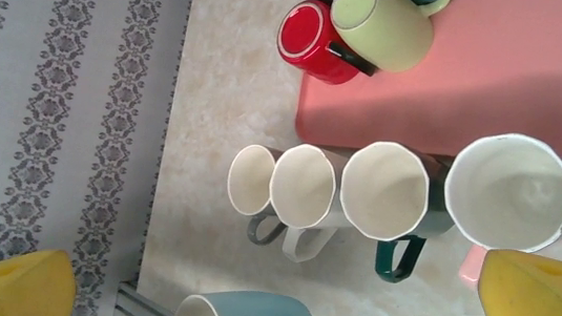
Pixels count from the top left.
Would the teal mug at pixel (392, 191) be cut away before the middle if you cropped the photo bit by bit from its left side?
no
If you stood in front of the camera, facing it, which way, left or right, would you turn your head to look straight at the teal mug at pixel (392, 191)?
left
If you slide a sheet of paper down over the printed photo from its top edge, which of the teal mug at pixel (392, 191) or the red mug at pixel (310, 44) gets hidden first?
the red mug
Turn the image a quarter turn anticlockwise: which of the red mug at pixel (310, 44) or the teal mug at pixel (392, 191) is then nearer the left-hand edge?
the red mug
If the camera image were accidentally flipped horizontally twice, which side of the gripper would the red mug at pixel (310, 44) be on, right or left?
right
